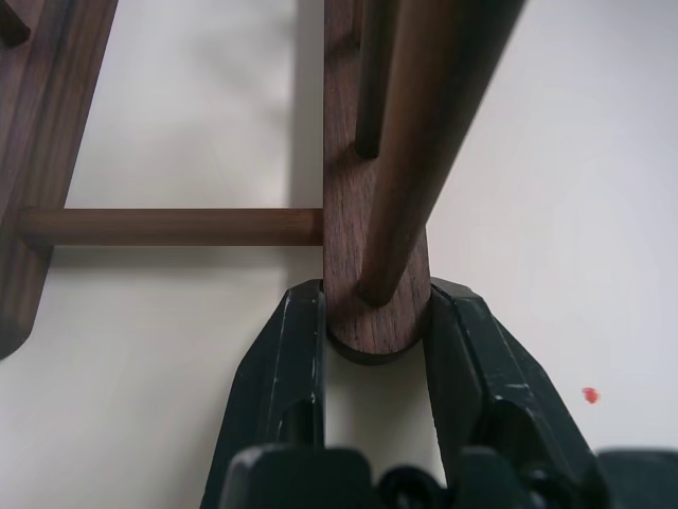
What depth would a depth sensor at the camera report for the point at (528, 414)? 6.2 centimeters
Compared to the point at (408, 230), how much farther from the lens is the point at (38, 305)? 5.2 centimeters
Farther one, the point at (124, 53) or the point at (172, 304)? The point at (124, 53)
